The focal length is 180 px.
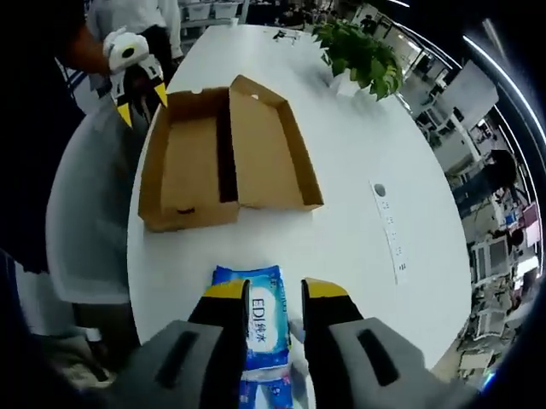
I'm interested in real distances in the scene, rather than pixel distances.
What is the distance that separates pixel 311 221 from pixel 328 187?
0.098 meters

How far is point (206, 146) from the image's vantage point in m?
0.371

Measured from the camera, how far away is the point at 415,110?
2.390 meters

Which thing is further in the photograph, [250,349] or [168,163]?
[168,163]

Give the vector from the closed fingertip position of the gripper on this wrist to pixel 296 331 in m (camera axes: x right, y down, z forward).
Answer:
(0.024, 0.145, 0.094)

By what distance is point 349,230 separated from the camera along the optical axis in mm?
356

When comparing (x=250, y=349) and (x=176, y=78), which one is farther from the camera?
(x=176, y=78)

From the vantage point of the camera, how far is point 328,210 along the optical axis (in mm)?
365

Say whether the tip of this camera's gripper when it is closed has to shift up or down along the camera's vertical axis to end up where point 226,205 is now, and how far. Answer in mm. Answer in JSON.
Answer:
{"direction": "up", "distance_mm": 50}

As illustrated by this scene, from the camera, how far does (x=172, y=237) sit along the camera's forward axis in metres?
0.284

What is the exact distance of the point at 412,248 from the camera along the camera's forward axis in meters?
0.369

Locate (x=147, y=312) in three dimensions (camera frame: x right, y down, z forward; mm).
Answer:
(-227, 199, 215)

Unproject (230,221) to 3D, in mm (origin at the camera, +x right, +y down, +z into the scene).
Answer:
(-74, 34, 301)

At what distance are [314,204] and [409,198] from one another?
1.233 feet

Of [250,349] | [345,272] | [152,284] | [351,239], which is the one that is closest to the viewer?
[250,349]

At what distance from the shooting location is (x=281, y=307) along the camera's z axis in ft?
0.784

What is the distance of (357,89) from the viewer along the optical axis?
56.4 cm

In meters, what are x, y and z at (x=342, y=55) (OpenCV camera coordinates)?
(0.227, -0.483, 0.415)

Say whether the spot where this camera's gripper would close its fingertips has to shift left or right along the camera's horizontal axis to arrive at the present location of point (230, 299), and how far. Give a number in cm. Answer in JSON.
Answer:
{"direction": "left", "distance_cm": 3.4}

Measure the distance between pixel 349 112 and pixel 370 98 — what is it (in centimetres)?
27.8

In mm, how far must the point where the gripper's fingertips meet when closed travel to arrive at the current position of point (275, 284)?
144

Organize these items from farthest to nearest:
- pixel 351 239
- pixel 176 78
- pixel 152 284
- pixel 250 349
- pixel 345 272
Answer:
pixel 176 78 → pixel 351 239 → pixel 345 272 → pixel 152 284 → pixel 250 349

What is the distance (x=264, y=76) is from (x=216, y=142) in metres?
0.380

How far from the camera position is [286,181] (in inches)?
13.38

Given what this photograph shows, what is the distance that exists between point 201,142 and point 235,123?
0.386ft

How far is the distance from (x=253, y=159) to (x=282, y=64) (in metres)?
0.630
